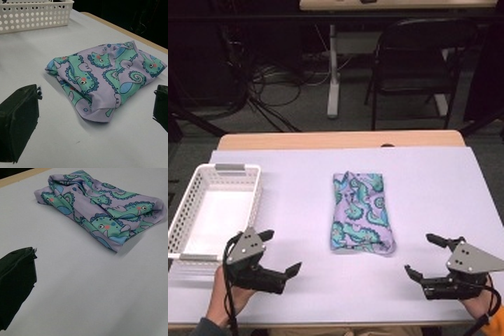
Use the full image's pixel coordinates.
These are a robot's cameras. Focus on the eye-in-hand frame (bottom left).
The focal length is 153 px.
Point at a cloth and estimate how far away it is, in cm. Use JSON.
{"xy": [101, 206], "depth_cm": 25.8}
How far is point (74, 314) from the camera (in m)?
0.173
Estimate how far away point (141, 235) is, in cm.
26.3
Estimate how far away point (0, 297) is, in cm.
6.2
